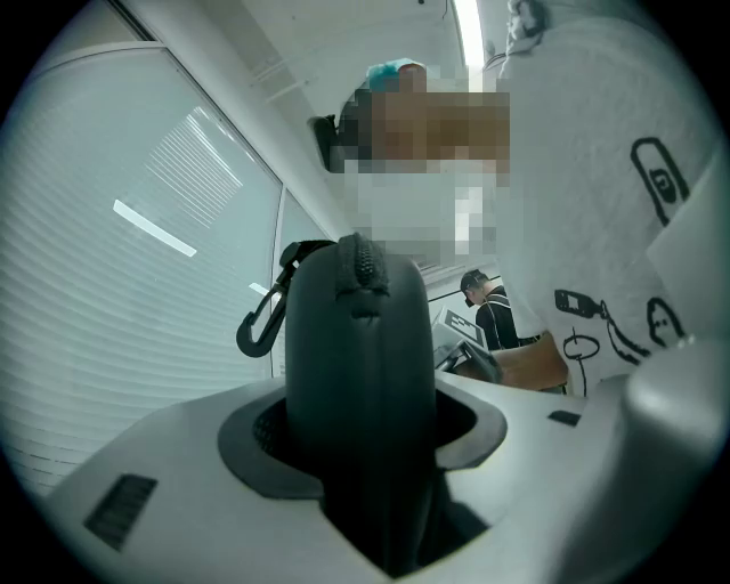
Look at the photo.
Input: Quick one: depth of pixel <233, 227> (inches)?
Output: 19.8 inches
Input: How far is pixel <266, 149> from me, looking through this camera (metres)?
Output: 0.795 metres
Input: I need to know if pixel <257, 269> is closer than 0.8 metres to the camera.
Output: yes
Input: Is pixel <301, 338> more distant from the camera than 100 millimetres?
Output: no
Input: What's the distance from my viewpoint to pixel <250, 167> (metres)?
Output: 0.655 metres
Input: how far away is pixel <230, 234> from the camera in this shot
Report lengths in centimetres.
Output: 48.9 centimetres
